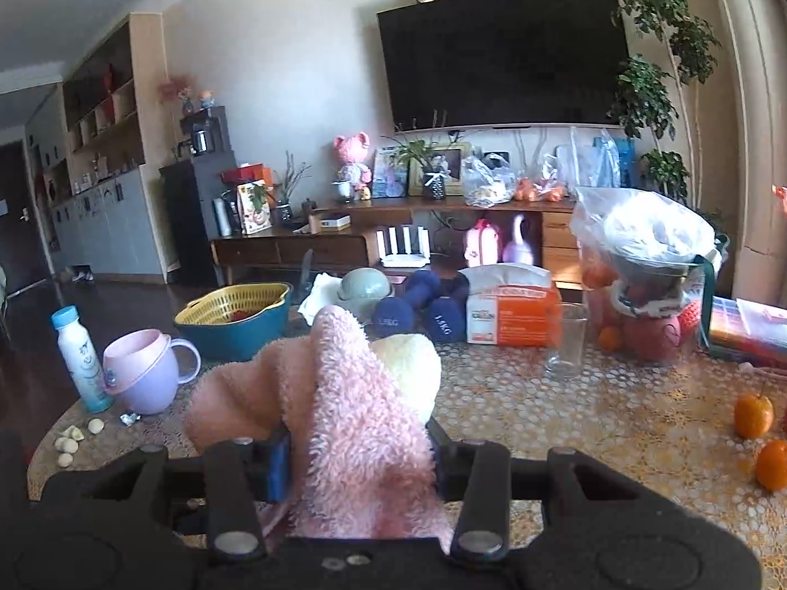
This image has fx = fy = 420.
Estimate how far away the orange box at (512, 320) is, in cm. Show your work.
True span ≈ 8.2 cm
Opposite edges: (512, 346), (514, 285)
Span in the image = √((514 − 512)² + (346 − 285)²) = 61 px
Distance from the camera = focal length × true span ÷ span in the image = 420 × 8.2 ÷ 61 = 56.5 cm
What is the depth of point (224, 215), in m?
2.489
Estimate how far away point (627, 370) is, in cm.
44.2
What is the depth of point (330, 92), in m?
2.072
